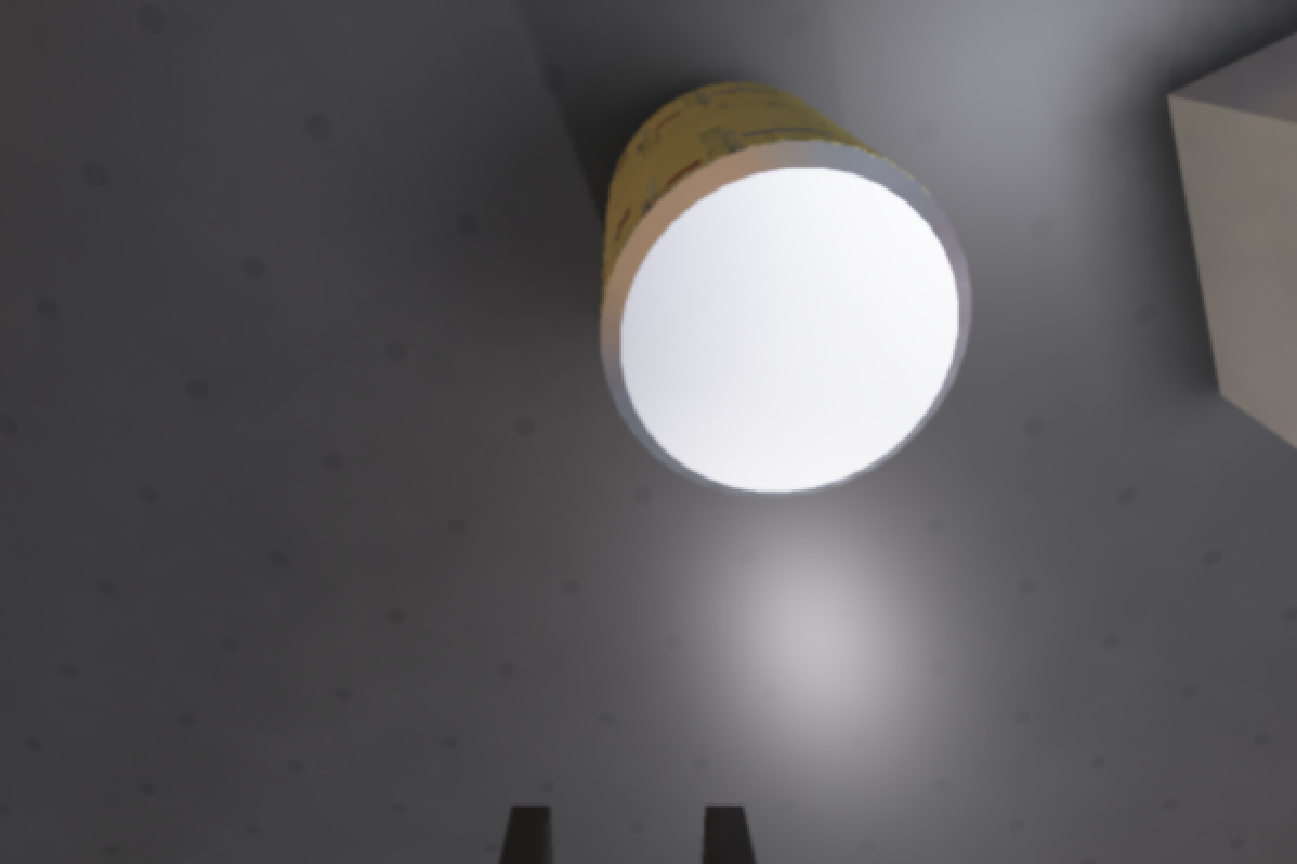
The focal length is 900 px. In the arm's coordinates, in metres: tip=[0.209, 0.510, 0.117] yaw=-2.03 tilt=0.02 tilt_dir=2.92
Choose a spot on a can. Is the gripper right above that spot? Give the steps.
Can: at (774, 295)
Where the gripper would land: (624, 342)
Gap right in the picture: about 0.028 m
Gap up in the picture: about 0.050 m
Picture right, in the arm's axes = (cos(yaw), sin(yaw)) = (cos(-2.03), sin(-2.03)) = (-0.443, -0.896)
Picture up, in the arm's axes = (-sin(yaw), cos(yaw)) = (0.896, -0.443)
Move = gap right * picture right + gap up * picture up = 0.028 * (-0.443, -0.896) + 0.050 * (0.896, -0.443) = (0.032, -0.047) m
Goal = tip + move = (0.209, 0.510) + (0.032, -0.047) = (0.241, 0.463) m
Length of the move = sqrt(0.032^2 + (-0.047)^2) = 0.057 m
Lined up (within 0.02 m)? 0.057 >= 0.02, so no
